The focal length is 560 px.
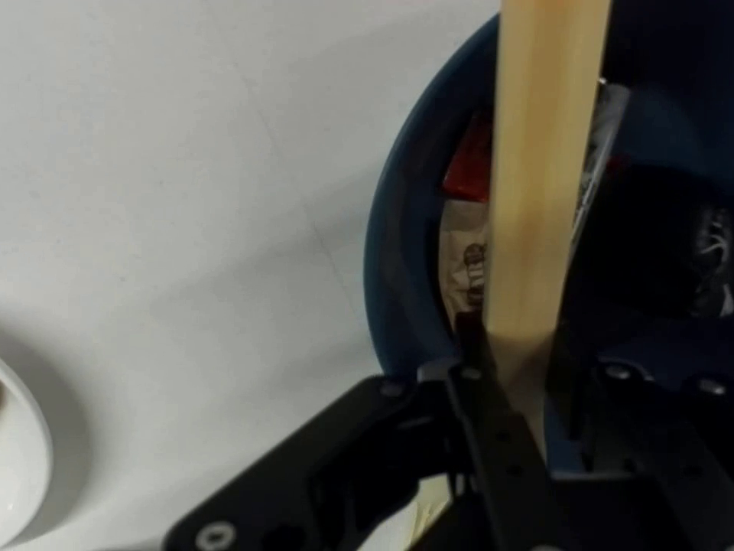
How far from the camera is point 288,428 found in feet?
0.842

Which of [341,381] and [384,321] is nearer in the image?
[384,321]

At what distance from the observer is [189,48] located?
0.197 metres

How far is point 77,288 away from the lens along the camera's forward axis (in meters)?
0.226

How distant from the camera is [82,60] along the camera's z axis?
197 mm

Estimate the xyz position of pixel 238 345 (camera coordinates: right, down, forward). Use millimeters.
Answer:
(-53, 29, 240)

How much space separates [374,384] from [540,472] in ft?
0.142

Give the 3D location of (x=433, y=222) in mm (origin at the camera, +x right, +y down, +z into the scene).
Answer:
(26, -20, 214)

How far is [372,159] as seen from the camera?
0.707 ft

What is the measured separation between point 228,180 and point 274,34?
54mm

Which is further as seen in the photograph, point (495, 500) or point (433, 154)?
point (433, 154)

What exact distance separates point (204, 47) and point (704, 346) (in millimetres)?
225

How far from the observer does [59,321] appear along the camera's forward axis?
0.754 ft

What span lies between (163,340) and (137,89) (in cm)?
9.8

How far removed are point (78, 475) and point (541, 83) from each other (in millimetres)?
251

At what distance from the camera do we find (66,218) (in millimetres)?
216

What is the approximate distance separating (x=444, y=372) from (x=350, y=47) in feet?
0.418

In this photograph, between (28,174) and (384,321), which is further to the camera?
(28,174)

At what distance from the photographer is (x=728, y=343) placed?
0.715 ft

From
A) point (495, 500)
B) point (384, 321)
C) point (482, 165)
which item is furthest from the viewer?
point (482, 165)

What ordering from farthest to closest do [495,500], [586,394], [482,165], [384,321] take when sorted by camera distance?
[482,165] > [384,321] > [586,394] > [495,500]

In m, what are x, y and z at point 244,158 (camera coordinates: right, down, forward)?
(-0.045, -0.043, 0.212)

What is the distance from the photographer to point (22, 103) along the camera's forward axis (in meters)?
0.200
